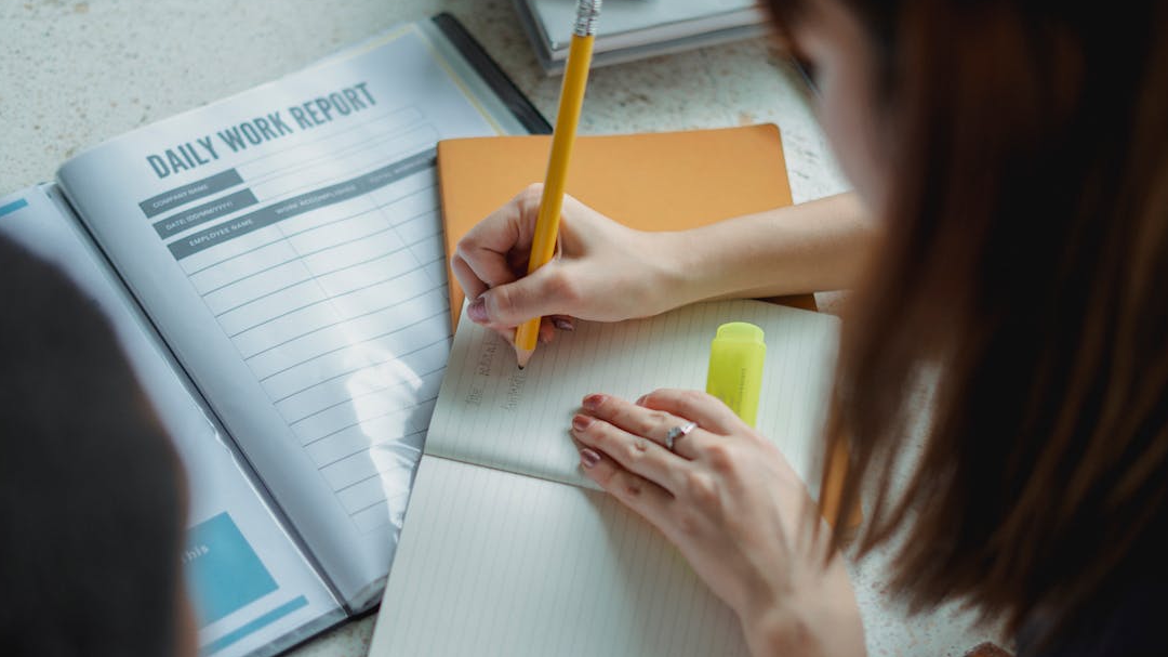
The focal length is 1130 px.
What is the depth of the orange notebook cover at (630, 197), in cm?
83.5
